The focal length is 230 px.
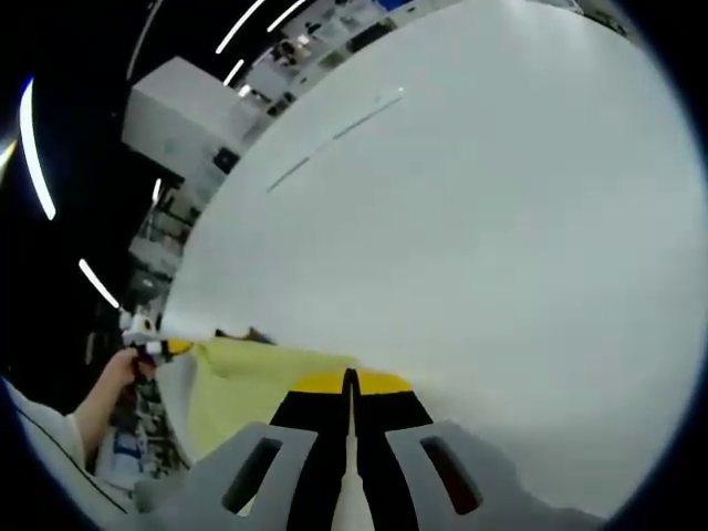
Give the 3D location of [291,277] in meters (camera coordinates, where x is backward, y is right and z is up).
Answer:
(-0.234, -0.060, -0.012)

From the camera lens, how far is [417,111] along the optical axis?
20.3cm

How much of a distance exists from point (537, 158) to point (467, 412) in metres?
0.153

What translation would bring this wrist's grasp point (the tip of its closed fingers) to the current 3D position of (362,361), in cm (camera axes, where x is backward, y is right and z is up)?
(-1.2, -0.4, -0.5)

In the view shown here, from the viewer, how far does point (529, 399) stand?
0.069m

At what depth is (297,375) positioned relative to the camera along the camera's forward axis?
6.34 inches

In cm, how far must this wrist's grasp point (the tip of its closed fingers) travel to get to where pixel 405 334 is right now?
2.5

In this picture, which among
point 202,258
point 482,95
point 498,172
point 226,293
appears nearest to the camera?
point 498,172

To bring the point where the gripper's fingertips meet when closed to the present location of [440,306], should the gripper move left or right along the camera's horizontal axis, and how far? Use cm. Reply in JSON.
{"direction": "right", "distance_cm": 3.8}

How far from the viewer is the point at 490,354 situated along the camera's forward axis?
92mm

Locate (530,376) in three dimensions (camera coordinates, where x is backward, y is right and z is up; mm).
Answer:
(-73, 81, -50)

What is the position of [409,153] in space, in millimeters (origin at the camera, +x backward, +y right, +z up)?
(-185, 52, 99)

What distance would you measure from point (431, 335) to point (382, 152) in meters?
0.179

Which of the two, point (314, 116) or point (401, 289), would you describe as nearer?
point (401, 289)

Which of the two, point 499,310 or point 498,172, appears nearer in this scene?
point 499,310

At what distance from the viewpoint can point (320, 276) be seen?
0.202 m

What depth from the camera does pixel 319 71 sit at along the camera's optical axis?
1.553 meters

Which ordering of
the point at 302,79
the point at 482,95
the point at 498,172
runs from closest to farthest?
the point at 498,172 < the point at 482,95 < the point at 302,79

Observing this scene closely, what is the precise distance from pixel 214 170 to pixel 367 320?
10.433ft

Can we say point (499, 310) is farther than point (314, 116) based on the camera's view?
No

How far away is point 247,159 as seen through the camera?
860 mm

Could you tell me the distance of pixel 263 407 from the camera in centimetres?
17.8

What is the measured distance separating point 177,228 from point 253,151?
4988 mm

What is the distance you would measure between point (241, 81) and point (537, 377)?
5.792m

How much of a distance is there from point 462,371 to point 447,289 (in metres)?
0.045

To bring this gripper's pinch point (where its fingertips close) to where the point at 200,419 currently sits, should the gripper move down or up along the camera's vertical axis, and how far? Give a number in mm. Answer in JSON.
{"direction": "down", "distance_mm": 189}

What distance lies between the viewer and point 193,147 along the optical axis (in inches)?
84.28
